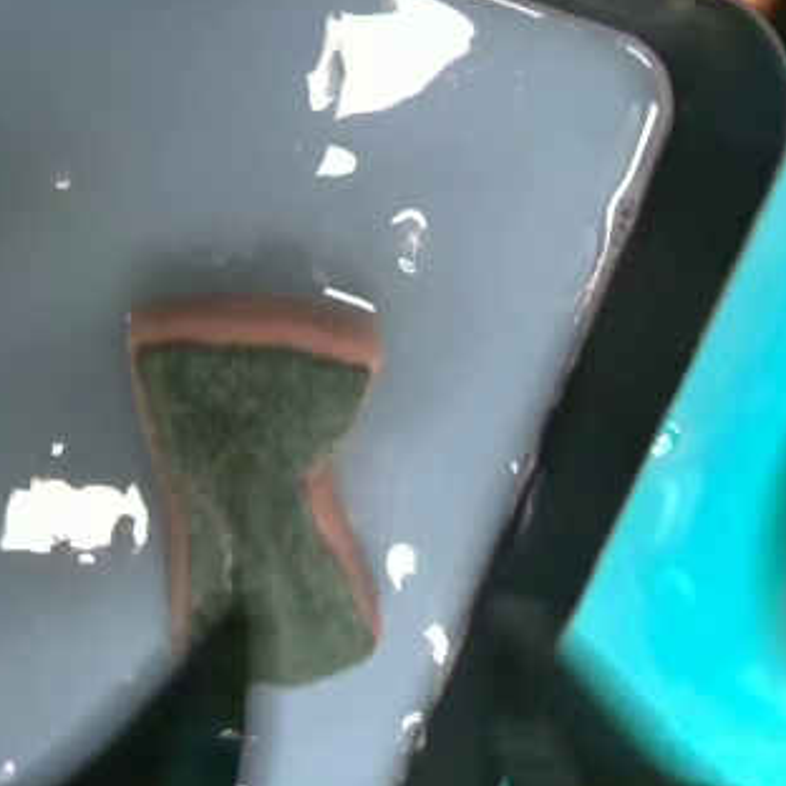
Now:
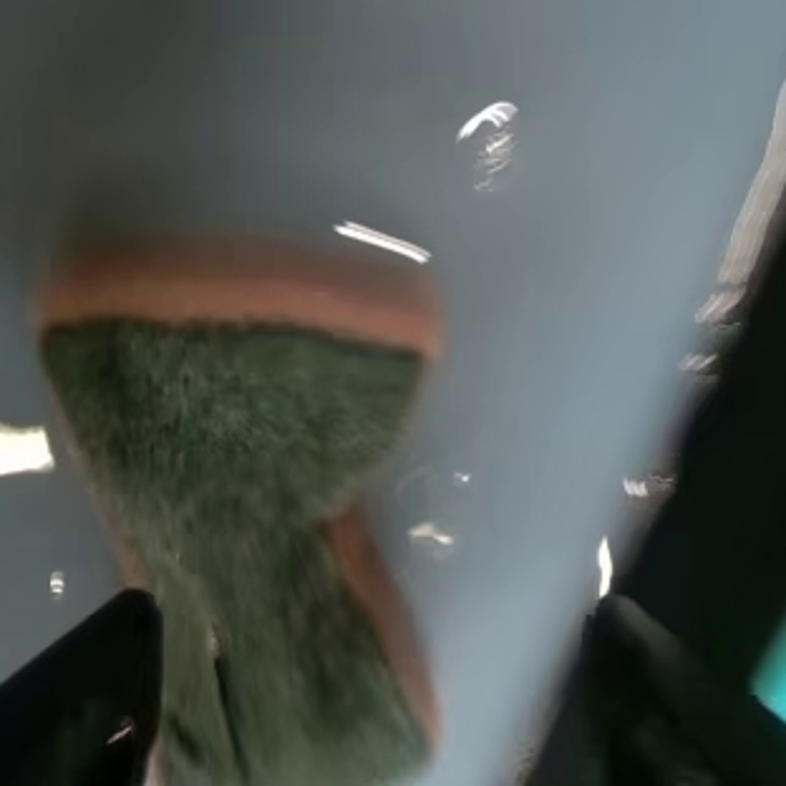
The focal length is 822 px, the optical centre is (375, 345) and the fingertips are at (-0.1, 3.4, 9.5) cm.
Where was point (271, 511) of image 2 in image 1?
[273, 464]
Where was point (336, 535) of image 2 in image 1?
[311, 489]
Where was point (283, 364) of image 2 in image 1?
[282, 372]
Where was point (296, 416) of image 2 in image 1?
[289, 405]
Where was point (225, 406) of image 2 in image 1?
[247, 398]
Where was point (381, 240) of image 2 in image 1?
[344, 297]
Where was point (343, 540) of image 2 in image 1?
[316, 492]
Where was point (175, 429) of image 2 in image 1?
[214, 411]
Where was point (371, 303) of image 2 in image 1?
[337, 336]
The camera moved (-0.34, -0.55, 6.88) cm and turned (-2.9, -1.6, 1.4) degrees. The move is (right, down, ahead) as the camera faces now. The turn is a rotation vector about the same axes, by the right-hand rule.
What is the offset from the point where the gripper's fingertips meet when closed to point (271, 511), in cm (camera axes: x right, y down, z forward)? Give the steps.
Same point in image 1: (273, 464)
Lens distortion: small
Corrected for the turn = (273, 464) rotated by (2.9, 1.6, -1.4) degrees = (299, 424)
Shift in y = 424 − 511 = -87 px
Pixels from centre = 424 − 345 = 79 px
Depth = (focal length × move down − pixels from centre × move ahead) ÷ shift = (822 × (-0.55) − 79 × 6.88) ÷ (-87) = (-452.1 − 543.52) ÷ (-87) = -995.62 ÷ (-87) = 11.4 cm
Right of the camera = (x − centre x) × depth ÷ focal length = (271 − 375) × 11.4 ÷ 822 = -1.4 cm
Down from the camera = (y − centre y) × depth ÷ focal length = (511 − 345) × 11.4 ÷ 822 = 2.3 cm
Offset = (right, down, depth) − fingertips = (-1.4, 2.3, 11.4) − (-0.1, 3.4, 9.5) = (-1.3, -1.1, 1.9) cm
Between the fingers? no
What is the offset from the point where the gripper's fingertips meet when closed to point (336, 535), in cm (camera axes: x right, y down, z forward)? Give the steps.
Same point in image 1: (311, 489)
Lens distortion: small
Corrected for the turn = (311, 489) rotated by (2.9, 1.6, -1.4) degrees = (337, 447)
Shift in y = 447 − 535 = -88 px
Pixels from centre = 447 − 345 = 102 px
Depth = (focal length × move down − pixels from centre × move ahead) ÷ shift = (822 × (-0.55) − 102 × 6.88) ÷ (-88) = (-452.1 − 701.76) ÷ (-88) = -1153.86 ÷ (-88) = 13.1 cm
Right of the camera = (x − centre x) × depth ÷ focal length = (336 − 375) × 13.1 ÷ 822 = -0.6 cm
Down from the camera = (y − centre y) × depth ÷ focal length = (535 − 345) × 13.1 ÷ 822 = 3.0 cm
Offset = (right, down, depth) − fingertips = (-0.6, 3.0, 13.1) − (-0.1, 3.4, 9.5) = (-0.5, -0.4, 3.6) cm
Between the fingers? no
